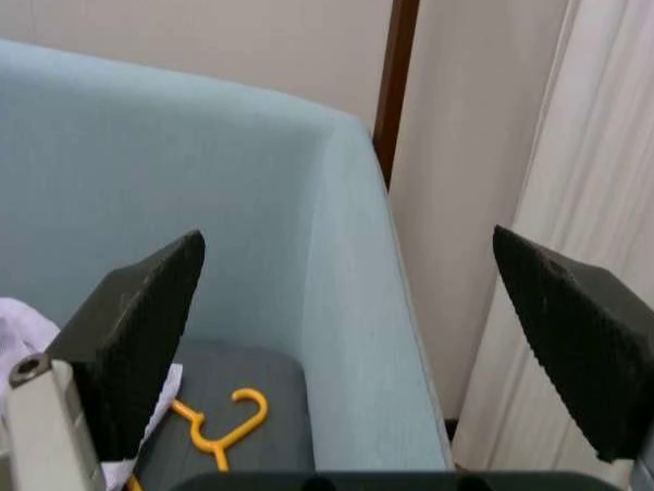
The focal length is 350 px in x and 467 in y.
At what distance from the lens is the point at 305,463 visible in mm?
487

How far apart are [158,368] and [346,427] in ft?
0.965

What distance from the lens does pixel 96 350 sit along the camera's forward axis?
0.070 meters

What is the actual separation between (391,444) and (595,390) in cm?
25.9

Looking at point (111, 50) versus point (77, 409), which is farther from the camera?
point (111, 50)

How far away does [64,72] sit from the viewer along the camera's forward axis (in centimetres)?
58.9

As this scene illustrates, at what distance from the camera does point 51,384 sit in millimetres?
63

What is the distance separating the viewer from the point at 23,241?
61.8cm

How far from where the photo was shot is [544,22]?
2.754 feet

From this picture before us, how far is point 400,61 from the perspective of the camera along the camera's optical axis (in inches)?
25.91

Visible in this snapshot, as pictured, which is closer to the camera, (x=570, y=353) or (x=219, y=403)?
(x=570, y=353)

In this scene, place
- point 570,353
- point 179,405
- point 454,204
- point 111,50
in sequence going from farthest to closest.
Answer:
point 454,204, point 111,50, point 179,405, point 570,353

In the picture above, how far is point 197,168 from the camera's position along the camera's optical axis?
0.635 metres

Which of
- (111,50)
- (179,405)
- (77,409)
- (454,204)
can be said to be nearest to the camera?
(77,409)

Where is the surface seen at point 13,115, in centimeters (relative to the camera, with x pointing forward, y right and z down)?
(57.5, -53.1, -16.4)

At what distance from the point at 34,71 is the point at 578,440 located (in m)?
1.146

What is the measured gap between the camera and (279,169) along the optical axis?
2.150ft

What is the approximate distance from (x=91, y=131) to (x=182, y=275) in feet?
2.080

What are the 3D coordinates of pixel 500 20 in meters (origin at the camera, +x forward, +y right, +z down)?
(0.823, 0.403, -0.394)

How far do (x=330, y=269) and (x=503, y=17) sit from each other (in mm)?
668

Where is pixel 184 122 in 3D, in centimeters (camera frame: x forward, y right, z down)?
(61.6, -25.4, -16.4)

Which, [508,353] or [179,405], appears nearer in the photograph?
[179,405]

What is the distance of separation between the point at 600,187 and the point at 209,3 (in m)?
0.810
